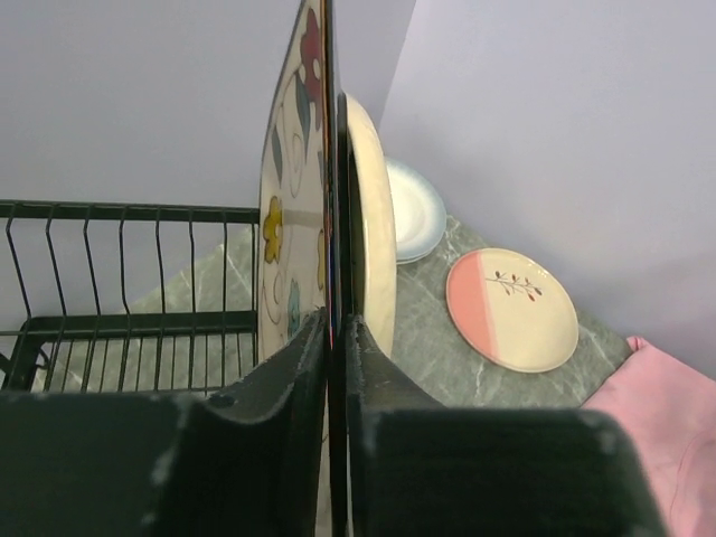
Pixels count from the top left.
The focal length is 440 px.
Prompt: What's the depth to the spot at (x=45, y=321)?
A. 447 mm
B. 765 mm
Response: A. 447 mm

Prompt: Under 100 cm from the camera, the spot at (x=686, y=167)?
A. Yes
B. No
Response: A. Yes

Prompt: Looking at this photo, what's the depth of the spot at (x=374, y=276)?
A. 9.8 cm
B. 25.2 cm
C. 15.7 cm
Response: C. 15.7 cm

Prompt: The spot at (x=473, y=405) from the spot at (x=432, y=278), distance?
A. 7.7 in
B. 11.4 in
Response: A. 7.7 in

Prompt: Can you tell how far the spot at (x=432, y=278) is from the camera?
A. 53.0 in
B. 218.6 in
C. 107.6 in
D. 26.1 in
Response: D. 26.1 in

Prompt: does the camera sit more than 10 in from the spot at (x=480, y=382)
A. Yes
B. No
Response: A. Yes

